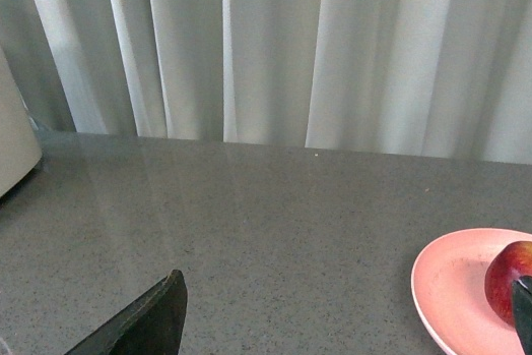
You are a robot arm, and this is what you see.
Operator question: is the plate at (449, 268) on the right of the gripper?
Yes
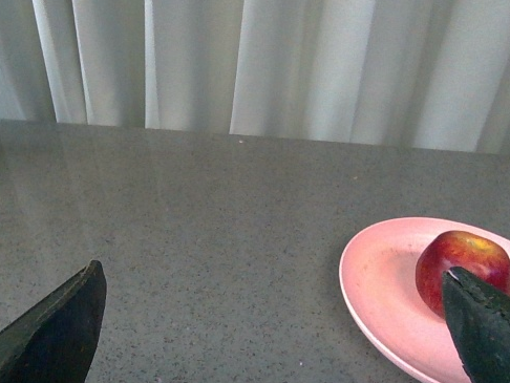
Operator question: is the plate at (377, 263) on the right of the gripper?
Yes
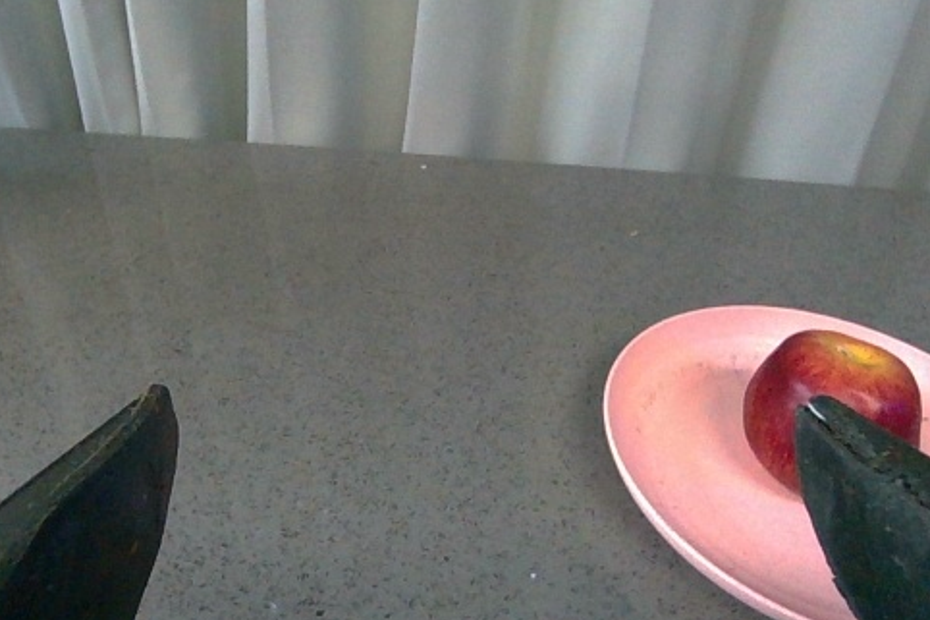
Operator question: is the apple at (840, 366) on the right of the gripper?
Yes
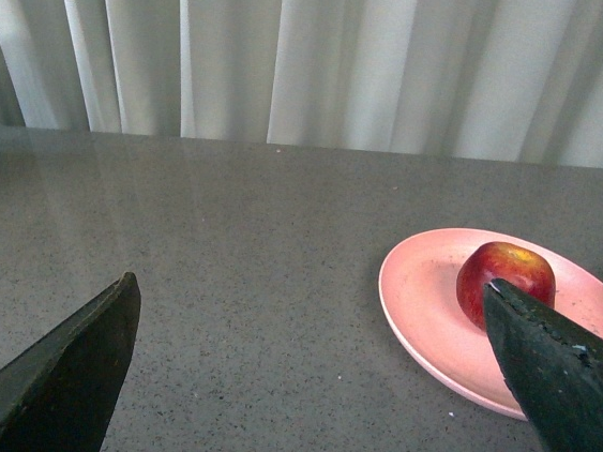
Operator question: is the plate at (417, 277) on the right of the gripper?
Yes
